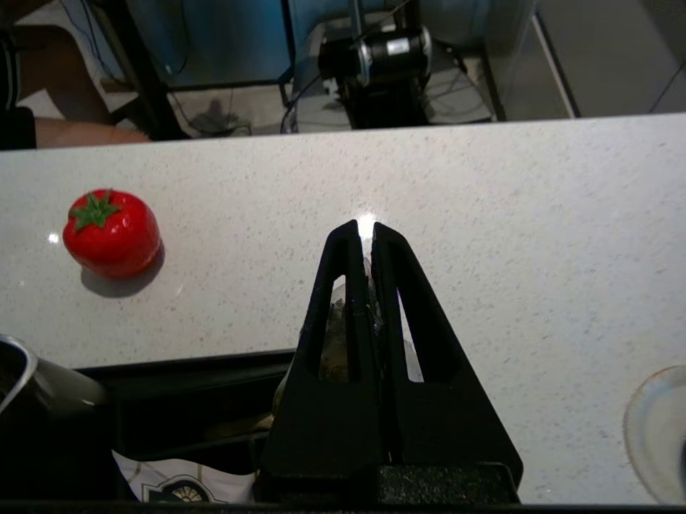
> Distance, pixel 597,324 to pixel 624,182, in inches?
6.1
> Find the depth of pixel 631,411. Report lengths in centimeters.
35.2
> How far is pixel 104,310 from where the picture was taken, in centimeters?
41.4
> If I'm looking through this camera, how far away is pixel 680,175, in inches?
17.9
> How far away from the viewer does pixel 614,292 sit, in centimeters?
40.0
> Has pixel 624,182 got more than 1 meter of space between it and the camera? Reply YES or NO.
NO
